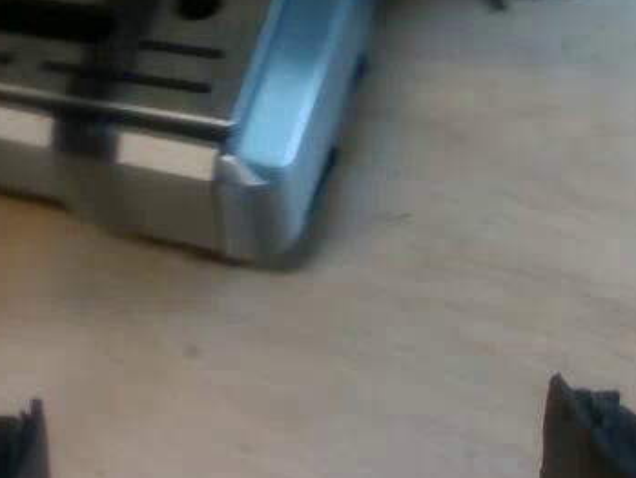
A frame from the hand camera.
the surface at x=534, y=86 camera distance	18.1 inches.
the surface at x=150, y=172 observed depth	15.1 inches.
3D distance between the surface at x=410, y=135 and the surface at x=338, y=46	2.3 inches.
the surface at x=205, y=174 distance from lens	14.9 inches.
